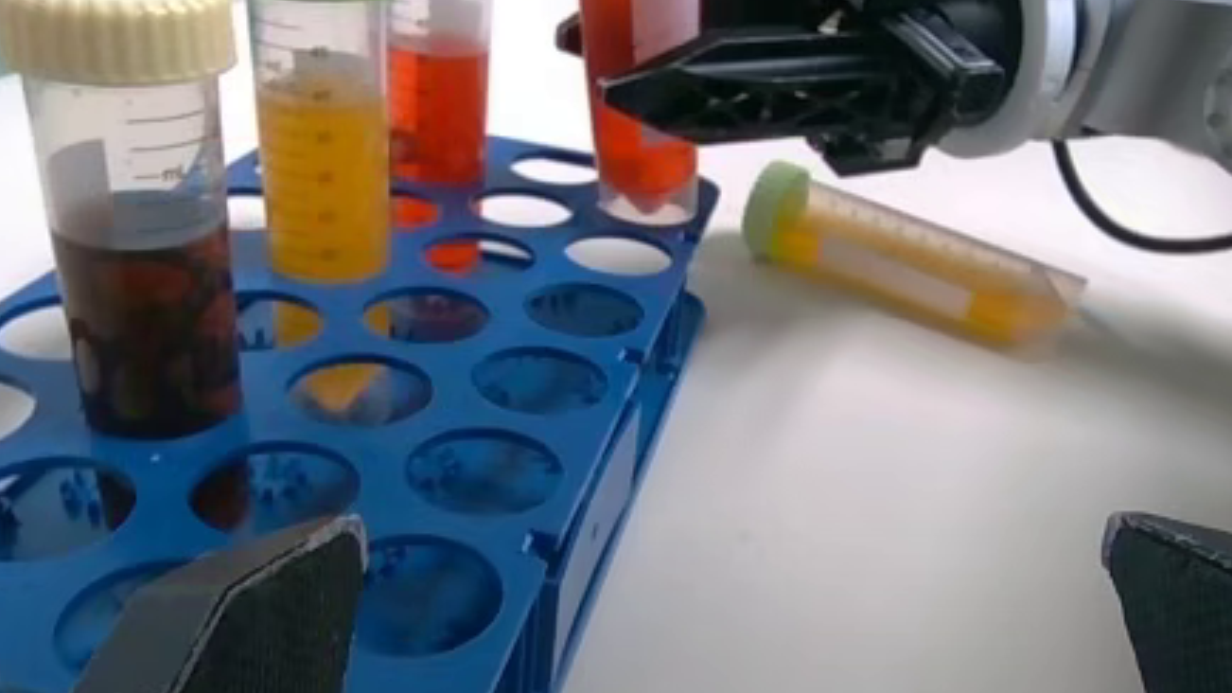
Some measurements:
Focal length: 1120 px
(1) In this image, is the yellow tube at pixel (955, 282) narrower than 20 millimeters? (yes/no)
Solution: no
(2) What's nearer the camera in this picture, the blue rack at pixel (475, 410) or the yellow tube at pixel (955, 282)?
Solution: the blue rack
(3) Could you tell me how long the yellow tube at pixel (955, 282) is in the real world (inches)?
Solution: 4.6 inches
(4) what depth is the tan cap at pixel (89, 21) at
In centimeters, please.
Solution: 16.8 centimeters
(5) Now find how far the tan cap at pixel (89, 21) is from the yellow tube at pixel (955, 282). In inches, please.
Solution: 11.4 inches
